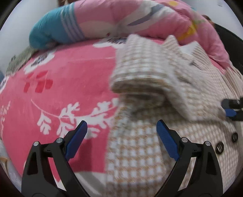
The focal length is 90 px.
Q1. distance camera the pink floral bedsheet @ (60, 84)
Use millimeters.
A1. 185 mm.

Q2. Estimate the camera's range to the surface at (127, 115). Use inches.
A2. 4.8 in.

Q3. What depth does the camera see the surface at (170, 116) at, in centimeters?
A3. 12.2 cm.

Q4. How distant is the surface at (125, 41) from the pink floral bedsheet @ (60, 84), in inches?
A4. 14.0 in.

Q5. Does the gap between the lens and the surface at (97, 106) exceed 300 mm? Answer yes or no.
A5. No.

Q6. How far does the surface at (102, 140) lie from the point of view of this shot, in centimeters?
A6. 11.1 cm.

